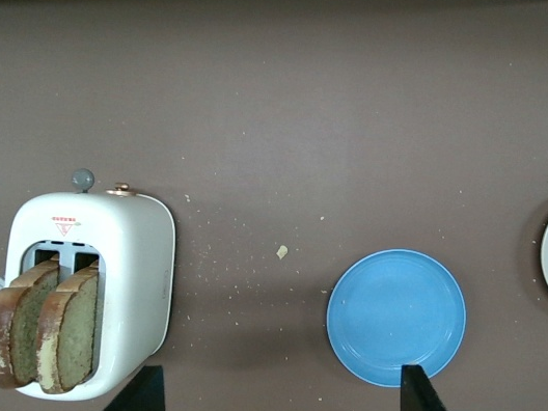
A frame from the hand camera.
Question: If the gripper swept sideways toward the toaster, which of its sides, left or right, would the gripper reach first, as seen from the camera?
Answer: right

Question: If the toaster were pushed farther away from the gripper in the camera view, which side of the gripper would it end up on, left or right?
Answer: left

